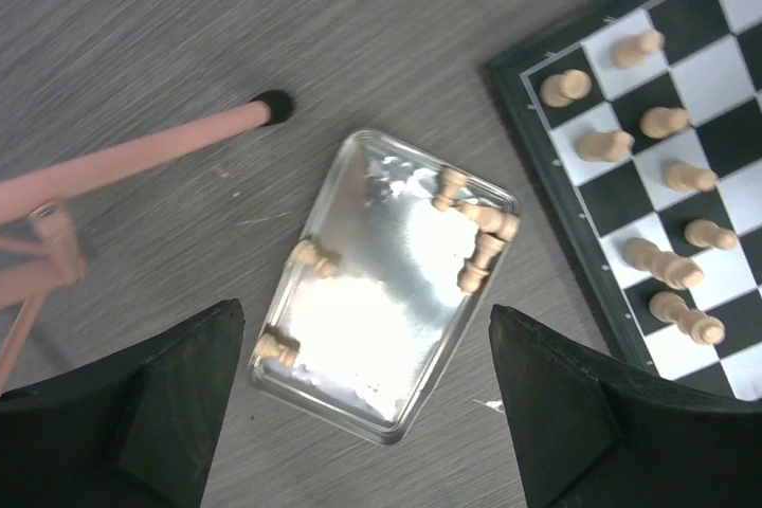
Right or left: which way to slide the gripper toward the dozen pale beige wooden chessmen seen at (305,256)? left
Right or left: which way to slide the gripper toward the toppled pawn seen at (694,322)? right
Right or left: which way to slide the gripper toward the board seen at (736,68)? right
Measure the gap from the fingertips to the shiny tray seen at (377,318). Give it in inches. 6.5 in
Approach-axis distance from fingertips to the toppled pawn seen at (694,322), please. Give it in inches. 1.7 in
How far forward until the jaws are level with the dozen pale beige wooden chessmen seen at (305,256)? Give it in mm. 104 mm
